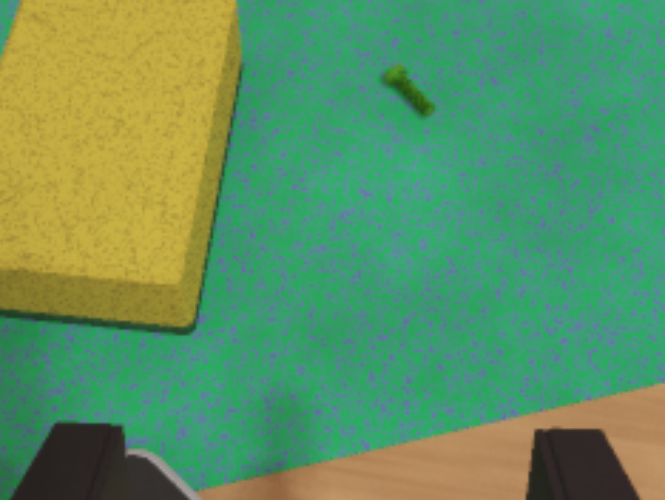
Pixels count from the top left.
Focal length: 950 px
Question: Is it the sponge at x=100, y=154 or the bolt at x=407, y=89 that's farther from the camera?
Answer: bolt

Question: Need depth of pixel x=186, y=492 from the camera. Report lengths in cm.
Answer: 24.8

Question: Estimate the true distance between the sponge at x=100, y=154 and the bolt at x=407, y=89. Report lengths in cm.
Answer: 10.4

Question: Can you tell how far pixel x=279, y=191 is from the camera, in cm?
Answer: 29.4

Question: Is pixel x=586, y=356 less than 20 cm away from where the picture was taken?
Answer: no

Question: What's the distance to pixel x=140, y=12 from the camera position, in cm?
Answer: 27.2

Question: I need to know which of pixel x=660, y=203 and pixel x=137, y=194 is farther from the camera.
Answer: pixel x=660, y=203

